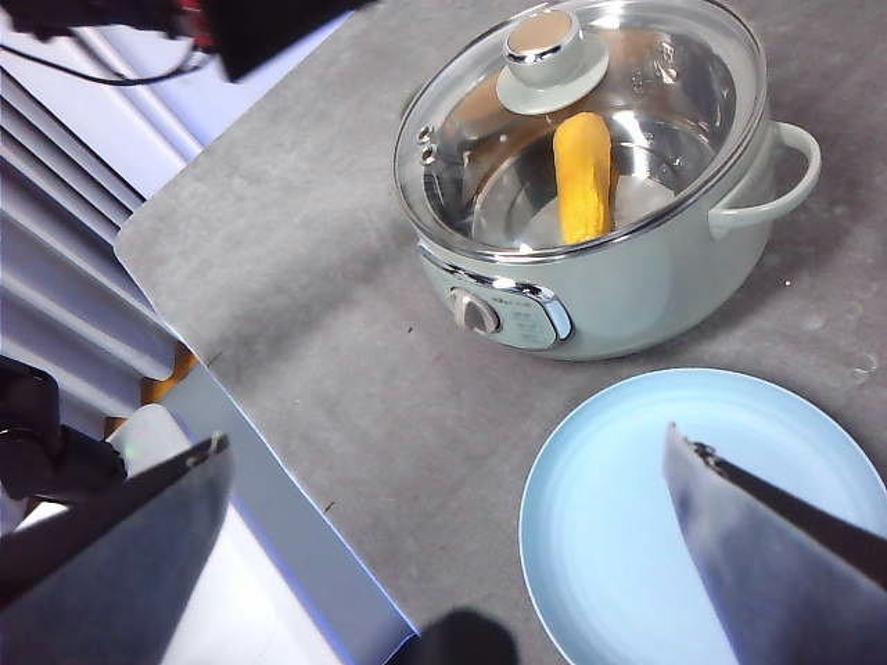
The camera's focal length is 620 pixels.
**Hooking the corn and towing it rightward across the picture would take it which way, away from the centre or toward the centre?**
away from the centre

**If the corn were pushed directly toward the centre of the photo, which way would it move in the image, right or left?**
left

